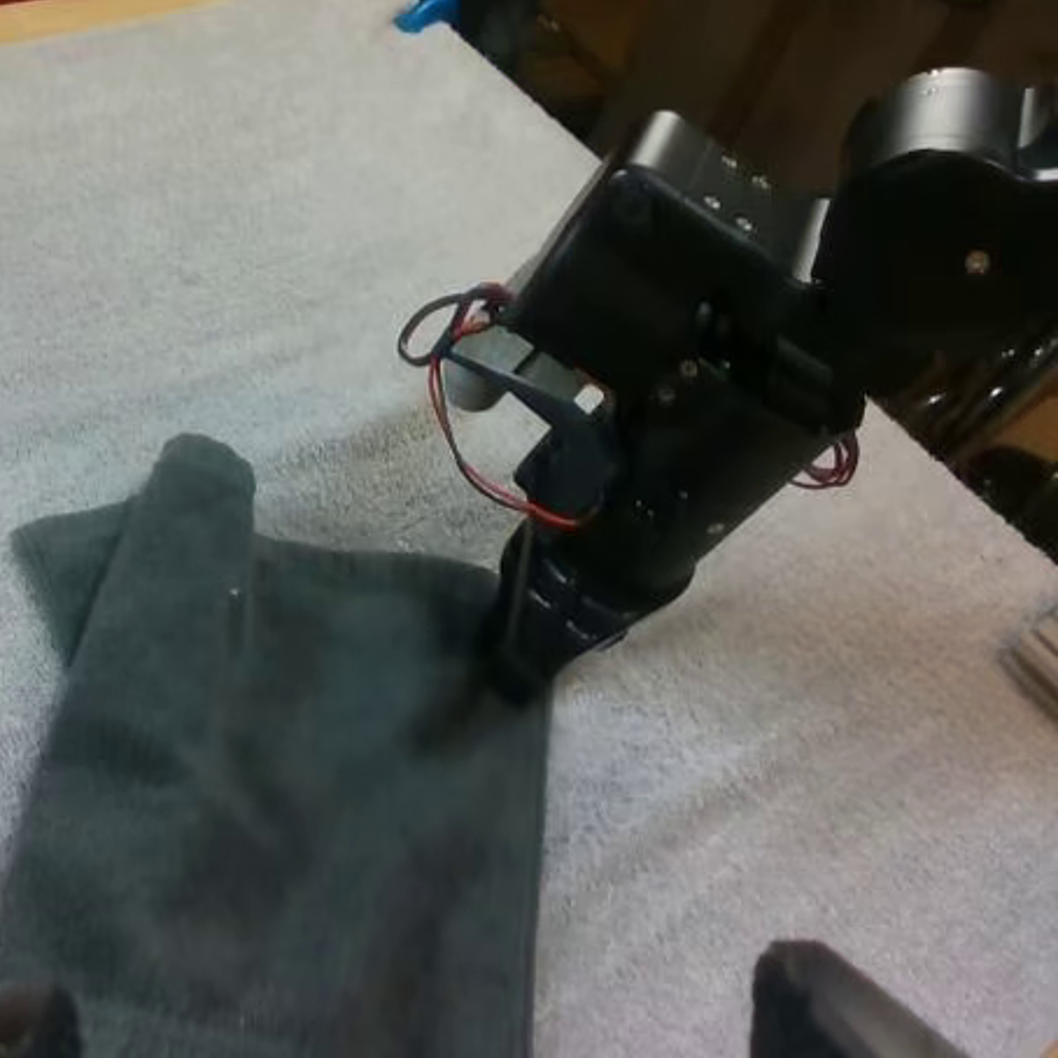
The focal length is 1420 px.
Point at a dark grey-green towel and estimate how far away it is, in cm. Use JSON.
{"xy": [278, 849], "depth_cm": 45.2}
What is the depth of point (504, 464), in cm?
58.7
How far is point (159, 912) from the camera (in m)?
0.429
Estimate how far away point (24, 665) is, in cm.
47.0
